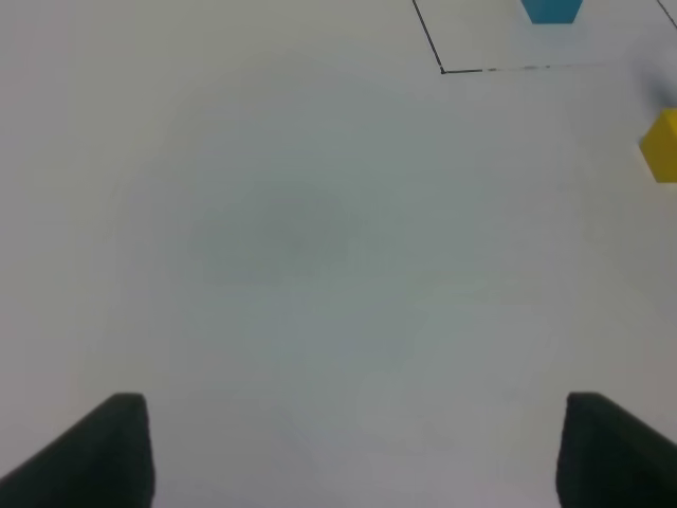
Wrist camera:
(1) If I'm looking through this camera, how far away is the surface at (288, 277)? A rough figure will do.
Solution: About 41 cm
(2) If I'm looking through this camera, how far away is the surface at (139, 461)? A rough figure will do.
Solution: About 12 cm
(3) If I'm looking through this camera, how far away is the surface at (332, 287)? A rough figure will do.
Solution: About 40 cm
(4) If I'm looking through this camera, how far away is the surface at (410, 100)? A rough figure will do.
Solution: About 50 cm
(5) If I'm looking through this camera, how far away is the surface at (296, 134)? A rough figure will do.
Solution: About 47 cm
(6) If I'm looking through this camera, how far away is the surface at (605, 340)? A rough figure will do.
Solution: About 40 cm
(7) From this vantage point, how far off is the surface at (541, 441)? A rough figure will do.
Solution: About 36 cm
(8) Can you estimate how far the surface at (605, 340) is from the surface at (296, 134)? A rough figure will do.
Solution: About 25 cm
